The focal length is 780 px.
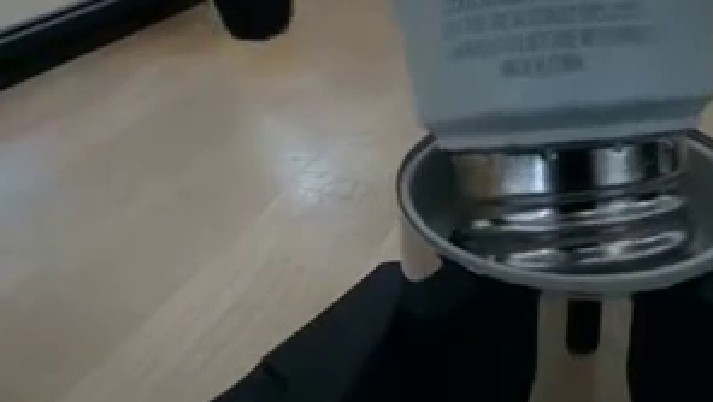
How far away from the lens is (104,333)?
206 mm

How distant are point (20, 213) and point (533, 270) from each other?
22.6 centimetres

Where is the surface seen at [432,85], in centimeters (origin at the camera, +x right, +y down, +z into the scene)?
(0.9, -1.3, 8.7)

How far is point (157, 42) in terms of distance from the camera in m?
0.42

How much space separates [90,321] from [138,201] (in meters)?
0.06

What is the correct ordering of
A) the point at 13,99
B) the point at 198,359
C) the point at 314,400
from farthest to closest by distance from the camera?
the point at 13,99, the point at 198,359, the point at 314,400

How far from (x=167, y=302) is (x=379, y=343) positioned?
14.4cm

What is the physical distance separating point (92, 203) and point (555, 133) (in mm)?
214

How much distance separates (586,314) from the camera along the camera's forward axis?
0.257 ft

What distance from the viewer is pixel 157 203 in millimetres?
264

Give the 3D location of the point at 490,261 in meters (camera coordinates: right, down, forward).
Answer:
(0.014, 0.006, 0.082)

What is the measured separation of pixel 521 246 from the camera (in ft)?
0.27

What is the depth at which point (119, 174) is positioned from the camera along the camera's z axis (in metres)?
0.29

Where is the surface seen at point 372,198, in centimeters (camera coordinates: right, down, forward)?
(0.6, -0.1, 25.2)

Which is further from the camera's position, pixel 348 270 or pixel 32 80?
pixel 32 80

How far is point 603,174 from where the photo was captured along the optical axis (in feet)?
0.27

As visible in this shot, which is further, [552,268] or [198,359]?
[198,359]

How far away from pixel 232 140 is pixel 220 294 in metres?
0.10

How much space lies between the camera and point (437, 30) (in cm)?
8.4

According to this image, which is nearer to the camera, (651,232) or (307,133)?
(651,232)

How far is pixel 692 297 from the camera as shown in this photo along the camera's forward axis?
0.08m

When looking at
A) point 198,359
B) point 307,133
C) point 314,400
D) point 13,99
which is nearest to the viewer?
point 314,400

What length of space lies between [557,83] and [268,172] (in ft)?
0.66
